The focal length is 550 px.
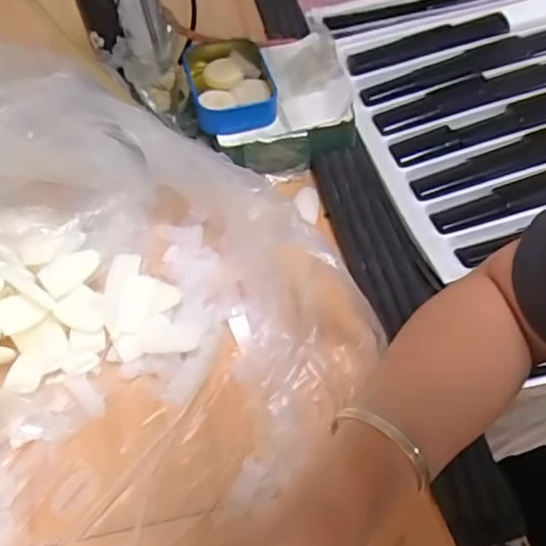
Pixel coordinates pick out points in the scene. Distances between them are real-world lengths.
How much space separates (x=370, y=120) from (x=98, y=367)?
0.361m

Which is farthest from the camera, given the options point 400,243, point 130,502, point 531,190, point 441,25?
point 441,25

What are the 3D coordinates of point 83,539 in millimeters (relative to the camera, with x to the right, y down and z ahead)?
(-120, 168, 324)

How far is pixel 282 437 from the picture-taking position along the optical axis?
0.343 meters

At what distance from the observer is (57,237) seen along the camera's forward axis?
16.41 inches

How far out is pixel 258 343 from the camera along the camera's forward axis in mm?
395

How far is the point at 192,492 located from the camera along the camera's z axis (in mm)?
335

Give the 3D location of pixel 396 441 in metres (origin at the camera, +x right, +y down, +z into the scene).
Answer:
(0.059, 0.080, 0.252)

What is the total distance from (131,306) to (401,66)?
40.2 centimetres

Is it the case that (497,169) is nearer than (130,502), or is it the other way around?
(130,502)

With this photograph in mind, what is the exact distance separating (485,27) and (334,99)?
240 mm

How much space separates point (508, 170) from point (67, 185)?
1.260 ft

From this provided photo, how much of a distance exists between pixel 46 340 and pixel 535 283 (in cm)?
32.3

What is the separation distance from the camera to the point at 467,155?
53.9 centimetres

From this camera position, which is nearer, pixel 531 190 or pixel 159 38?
pixel 159 38

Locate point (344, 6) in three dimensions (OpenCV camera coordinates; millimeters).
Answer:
(123, -453, 1034)

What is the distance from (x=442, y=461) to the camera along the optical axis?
31.1cm

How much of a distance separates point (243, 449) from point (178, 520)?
6.0cm

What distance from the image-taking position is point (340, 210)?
0.463 metres

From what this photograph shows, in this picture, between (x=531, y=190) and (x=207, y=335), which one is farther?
(x=531, y=190)

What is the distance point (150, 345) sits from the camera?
1.264 ft

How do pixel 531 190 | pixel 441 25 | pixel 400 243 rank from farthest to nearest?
pixel 441 25 → pixel 531 190 → pixel 400 243

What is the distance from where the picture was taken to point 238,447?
34.5 cm
